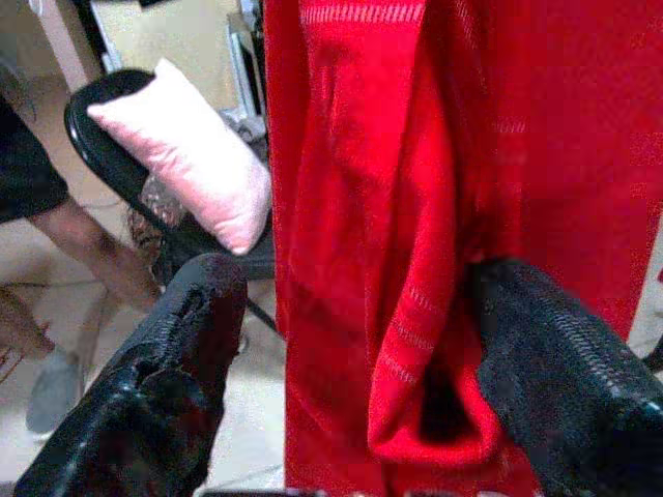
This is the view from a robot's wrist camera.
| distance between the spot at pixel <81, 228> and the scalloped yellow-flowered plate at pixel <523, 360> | Can't see any scalloped yellow-flowered plate |
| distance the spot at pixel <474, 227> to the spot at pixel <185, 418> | 7cm |
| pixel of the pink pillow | <186, 165> |
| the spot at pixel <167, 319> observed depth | 7cm |
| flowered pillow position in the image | Not found |
